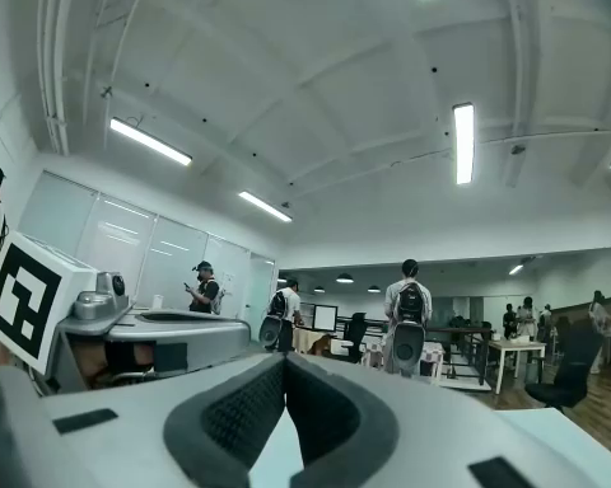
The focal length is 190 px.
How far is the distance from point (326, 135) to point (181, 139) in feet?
7.996

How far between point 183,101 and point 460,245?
15.999ft

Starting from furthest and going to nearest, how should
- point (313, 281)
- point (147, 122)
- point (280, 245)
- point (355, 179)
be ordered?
1. point (313, 281)
2. point (280, 245)
3. point (355, 179)
4. point (147, 122)

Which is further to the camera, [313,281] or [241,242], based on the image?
[313,281]

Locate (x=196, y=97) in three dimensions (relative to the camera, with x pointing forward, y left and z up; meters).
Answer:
(2.152, 1.477, 2.145)

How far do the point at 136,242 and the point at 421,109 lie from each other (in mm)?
4693

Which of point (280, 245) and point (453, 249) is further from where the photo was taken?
point (280, 245)

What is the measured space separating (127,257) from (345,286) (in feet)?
20.952

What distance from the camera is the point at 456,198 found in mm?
3065

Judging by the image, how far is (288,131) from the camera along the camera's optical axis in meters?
2.814

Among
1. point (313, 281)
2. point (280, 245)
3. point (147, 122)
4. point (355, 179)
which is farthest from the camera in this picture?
point (313, 281)

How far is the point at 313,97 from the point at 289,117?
0.481m

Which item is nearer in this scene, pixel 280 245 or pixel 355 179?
pixel 355 179

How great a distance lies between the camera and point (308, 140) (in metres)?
2.960

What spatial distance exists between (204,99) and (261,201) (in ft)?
5.958

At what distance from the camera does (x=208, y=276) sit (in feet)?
8.287

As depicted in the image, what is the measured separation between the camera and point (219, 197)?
3.919 metres

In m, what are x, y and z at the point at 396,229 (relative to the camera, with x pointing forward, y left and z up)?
(3.616, -1.765, 0.300)

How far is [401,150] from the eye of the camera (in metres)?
2.872

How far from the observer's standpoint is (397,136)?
262.1 centimetres

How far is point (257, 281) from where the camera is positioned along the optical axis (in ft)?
15.327

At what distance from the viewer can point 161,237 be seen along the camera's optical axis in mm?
2857

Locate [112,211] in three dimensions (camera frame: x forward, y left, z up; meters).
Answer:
(2.255, 3.108, 0.614)
